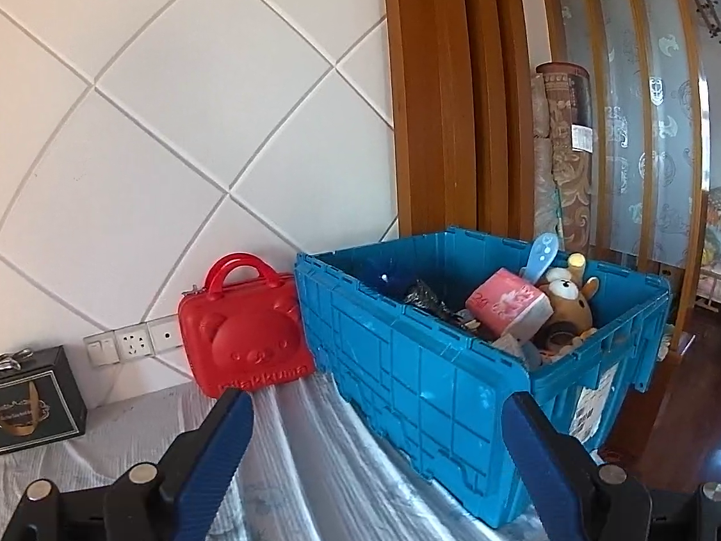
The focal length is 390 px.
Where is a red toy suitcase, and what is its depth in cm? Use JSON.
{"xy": [241, 331], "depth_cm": 75.8}
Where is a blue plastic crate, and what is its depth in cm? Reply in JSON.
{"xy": [426, 387], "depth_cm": 43.2}
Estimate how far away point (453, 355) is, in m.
0.39
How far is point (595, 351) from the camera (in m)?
0.37
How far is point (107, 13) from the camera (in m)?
0.55
